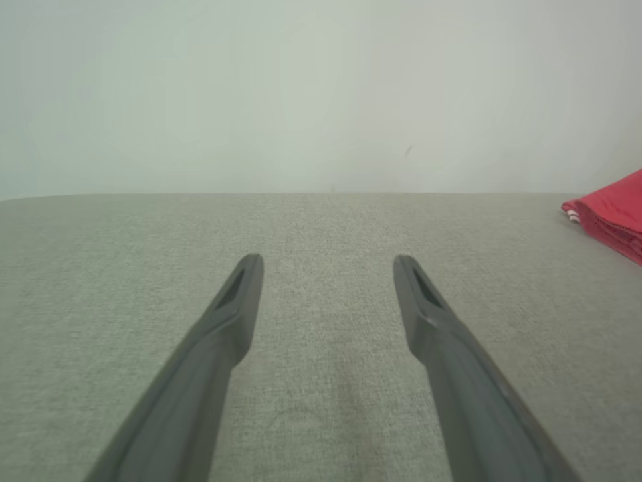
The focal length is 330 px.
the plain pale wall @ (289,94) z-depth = 47.9 centimetres
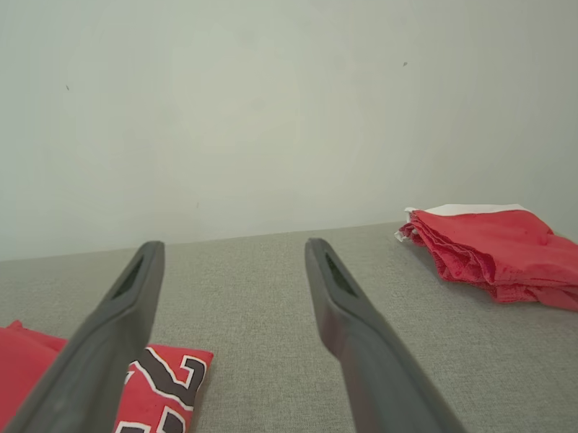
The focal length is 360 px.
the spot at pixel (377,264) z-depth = 40.1 centimetres
